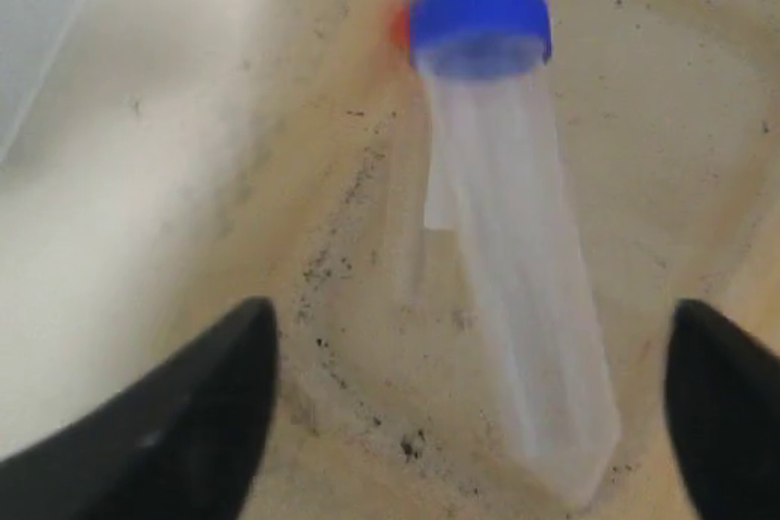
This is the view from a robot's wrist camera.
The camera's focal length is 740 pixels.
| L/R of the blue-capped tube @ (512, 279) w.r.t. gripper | right |
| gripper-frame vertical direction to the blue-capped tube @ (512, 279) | down |
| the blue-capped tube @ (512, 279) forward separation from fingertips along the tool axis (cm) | 13.7 |
